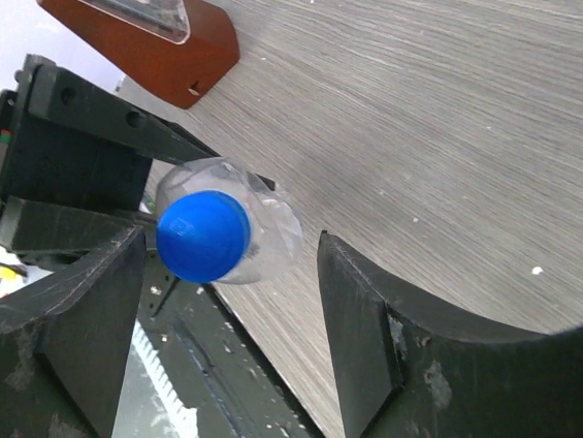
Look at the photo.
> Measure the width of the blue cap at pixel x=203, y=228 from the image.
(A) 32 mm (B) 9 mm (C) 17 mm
A
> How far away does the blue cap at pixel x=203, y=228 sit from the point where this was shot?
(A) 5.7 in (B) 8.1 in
A
